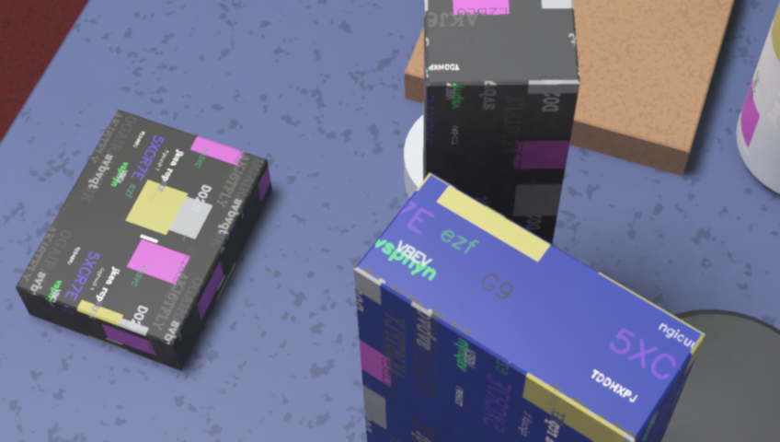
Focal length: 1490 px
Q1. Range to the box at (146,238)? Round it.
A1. about 0.59 m

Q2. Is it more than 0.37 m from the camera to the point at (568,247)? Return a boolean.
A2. true

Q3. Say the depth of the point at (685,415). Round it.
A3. about 0.54 m

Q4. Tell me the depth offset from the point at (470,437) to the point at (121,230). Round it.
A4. about 0.13 m

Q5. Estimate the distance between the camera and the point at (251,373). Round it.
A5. about 0.59 m

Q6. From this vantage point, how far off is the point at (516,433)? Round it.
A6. about 0.44 m

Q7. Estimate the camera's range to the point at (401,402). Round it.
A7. about 0.48 m

